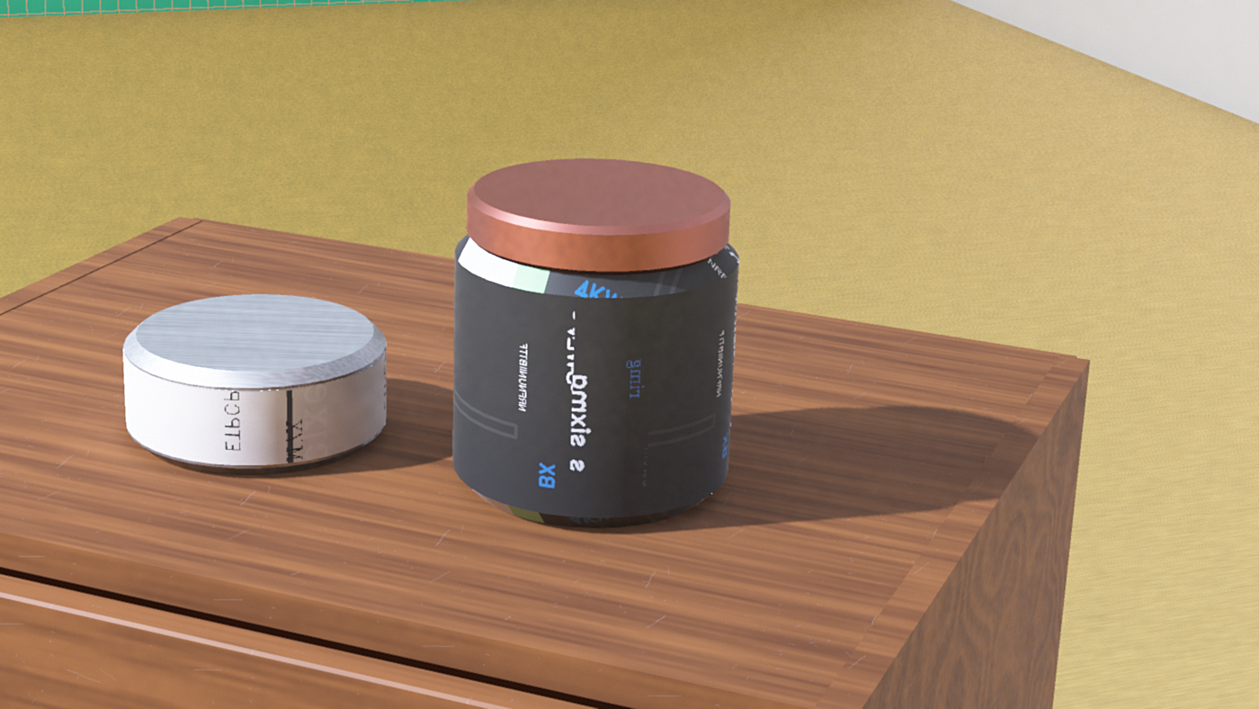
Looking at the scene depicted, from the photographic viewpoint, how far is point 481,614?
645mm

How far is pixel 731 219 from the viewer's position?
8.902 feet

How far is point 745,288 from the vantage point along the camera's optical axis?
2469 mm

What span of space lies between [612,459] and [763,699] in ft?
0.36

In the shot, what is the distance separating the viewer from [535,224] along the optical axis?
0.67 metres

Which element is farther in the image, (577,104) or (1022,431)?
(577,104)

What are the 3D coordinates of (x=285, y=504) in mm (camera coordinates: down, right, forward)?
(46, -106, 712)

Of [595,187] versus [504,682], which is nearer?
[595,187]

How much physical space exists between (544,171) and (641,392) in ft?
0.28

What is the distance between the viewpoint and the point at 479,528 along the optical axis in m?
0.70

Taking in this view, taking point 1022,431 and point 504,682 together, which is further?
point 504,682

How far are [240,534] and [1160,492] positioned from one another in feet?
4.61

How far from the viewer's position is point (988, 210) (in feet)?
9.16

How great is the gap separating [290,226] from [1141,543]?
1141 mm

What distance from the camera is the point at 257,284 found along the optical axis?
915mm

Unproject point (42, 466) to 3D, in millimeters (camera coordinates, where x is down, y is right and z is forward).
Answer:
(36, -186, 733)

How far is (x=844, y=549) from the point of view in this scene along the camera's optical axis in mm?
695
